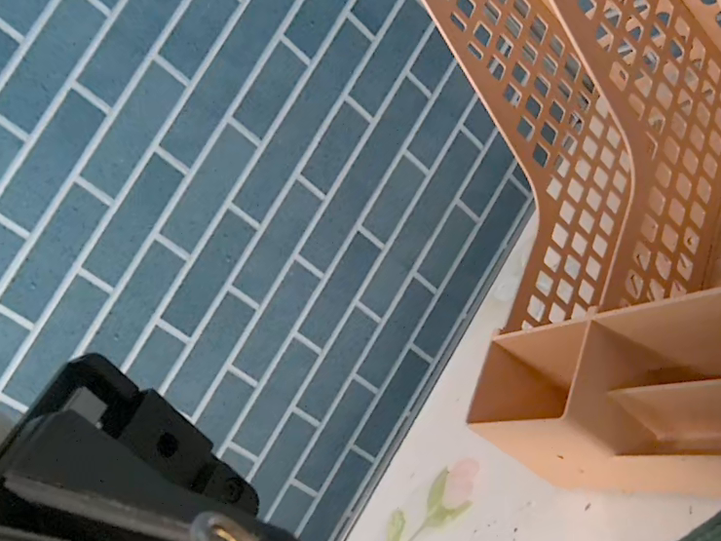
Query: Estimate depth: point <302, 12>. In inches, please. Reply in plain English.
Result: About 26.6 inches from the camera.
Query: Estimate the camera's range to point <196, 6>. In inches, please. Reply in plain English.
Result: The depth is 24.9 inches.
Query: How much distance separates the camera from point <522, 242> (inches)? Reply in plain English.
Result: The depth is 26.9 inches.
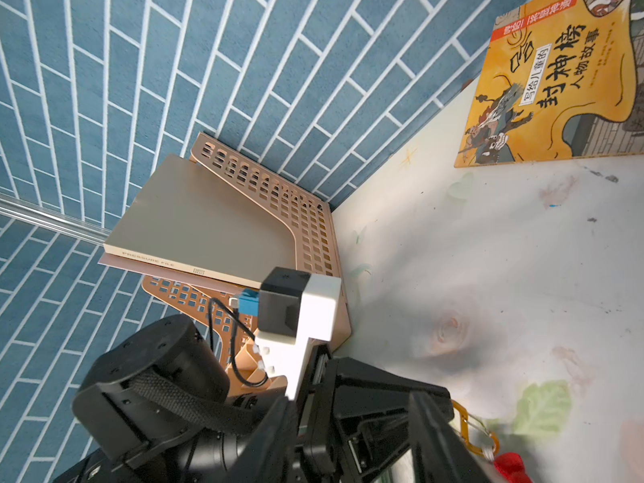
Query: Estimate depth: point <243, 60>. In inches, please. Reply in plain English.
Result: About 16.3 inches from the camera.
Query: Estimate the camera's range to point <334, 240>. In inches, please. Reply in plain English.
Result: The depth is 20.7 inches.
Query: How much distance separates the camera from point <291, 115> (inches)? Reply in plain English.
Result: The depth is 18.7 inches.
